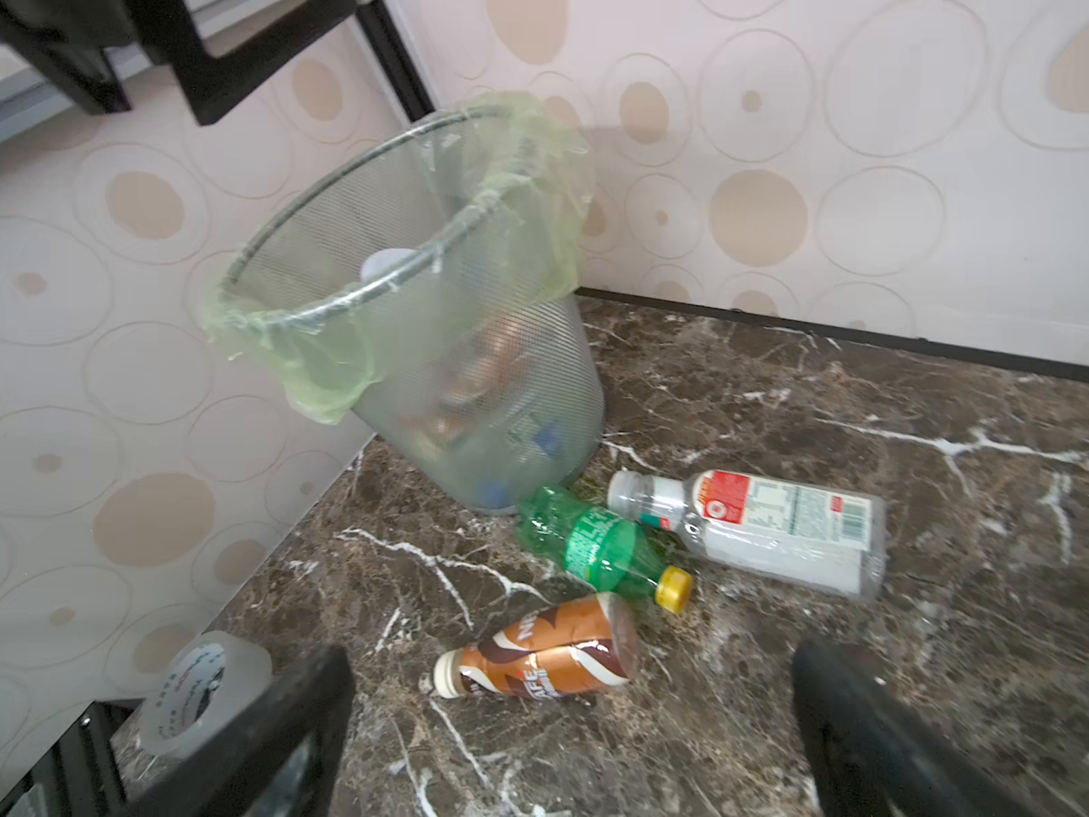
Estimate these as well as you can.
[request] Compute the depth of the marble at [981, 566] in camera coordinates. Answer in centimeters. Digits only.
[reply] 32.3
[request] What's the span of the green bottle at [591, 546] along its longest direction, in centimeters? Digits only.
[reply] 15.6
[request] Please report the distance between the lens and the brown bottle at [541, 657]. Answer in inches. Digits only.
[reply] 12.9
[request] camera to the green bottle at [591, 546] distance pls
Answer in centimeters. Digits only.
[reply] 36.3
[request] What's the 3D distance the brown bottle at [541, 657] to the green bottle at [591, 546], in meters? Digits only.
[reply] 0.082
